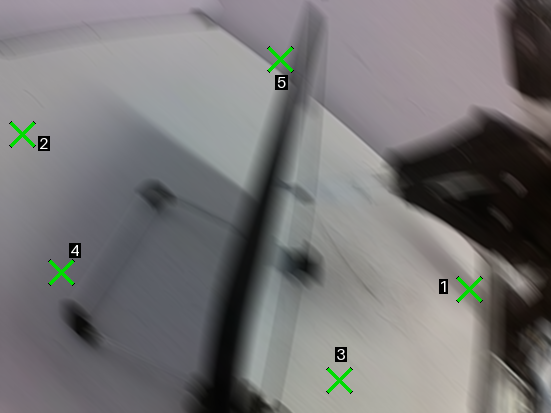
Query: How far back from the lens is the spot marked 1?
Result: 577 mm
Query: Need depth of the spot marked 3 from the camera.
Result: 327 mm
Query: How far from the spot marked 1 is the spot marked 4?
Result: 576 mm
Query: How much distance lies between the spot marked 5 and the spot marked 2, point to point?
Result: 557 mm
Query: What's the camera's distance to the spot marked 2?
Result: 311 mm
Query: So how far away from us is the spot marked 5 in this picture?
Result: 756 mm
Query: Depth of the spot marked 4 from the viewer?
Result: 253 mm
